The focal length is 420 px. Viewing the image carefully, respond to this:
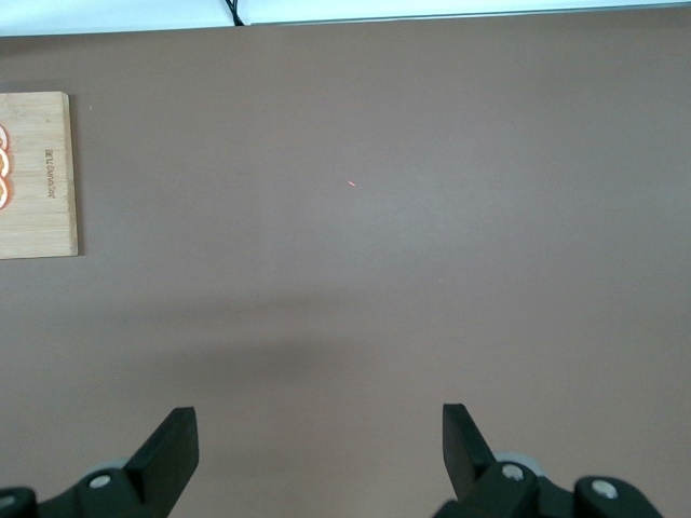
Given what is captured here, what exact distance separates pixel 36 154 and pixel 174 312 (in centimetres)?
30.3

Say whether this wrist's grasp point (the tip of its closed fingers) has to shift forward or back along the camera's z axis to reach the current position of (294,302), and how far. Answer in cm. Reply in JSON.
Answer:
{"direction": "forward", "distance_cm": 46.4}

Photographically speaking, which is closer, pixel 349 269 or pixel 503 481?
pixel 503 481

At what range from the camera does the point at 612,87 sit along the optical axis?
620mm

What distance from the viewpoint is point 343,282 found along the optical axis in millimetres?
627

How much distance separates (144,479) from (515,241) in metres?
0.605

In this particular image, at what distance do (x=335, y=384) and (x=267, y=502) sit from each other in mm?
211

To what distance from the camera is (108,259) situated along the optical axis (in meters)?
0.623

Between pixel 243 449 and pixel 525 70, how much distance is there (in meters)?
0.712

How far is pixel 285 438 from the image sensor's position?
63.3 cm

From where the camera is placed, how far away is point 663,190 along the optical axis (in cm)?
62.5

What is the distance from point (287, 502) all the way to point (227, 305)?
1.037 ft

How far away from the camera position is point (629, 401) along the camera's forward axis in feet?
2.082

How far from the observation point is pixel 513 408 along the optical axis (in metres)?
0.634

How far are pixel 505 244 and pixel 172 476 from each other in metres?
0.584

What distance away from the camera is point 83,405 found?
63.0 cm

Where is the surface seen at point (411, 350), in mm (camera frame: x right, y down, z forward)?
(96, 135, 630)

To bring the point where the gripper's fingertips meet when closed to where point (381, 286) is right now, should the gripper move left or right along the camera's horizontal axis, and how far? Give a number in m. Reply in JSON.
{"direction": "right", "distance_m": 0.061}

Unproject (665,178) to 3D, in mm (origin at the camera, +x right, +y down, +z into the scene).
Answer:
(479, -124, 624)

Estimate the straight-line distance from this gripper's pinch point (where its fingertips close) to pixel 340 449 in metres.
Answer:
0.523

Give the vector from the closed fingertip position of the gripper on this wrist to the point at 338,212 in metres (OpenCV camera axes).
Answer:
(-0.004, -0.132, 0.460)

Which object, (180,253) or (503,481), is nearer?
(503,481)

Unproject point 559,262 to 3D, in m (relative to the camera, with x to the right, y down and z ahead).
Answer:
(0.320, 0.003, 0.628)

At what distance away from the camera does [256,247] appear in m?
0.624

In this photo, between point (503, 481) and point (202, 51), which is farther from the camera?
point (202, 51)
